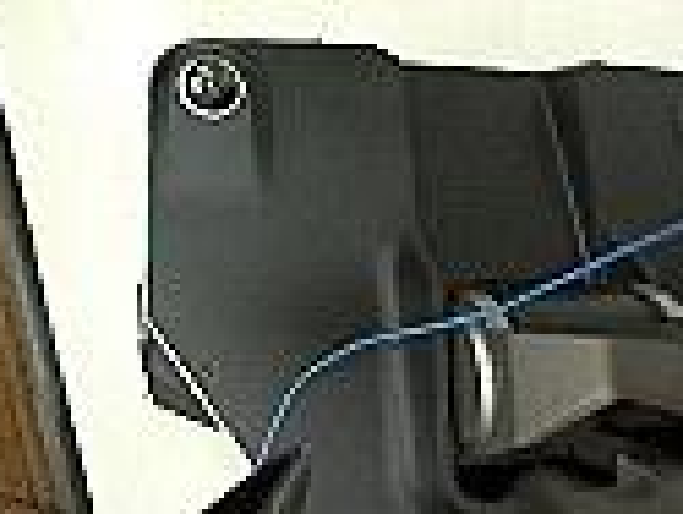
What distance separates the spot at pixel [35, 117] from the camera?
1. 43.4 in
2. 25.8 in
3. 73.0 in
2. 25.8 in
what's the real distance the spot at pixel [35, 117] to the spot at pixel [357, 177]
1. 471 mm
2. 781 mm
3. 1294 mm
1. 471 mm
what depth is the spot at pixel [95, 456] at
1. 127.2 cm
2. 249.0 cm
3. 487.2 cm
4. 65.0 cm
4. 65.0 cm
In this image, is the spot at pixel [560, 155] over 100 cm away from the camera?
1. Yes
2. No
2. No
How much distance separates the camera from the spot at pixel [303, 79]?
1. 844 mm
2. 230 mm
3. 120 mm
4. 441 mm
4. 441 mm
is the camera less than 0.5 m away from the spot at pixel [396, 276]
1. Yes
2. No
1. Yes
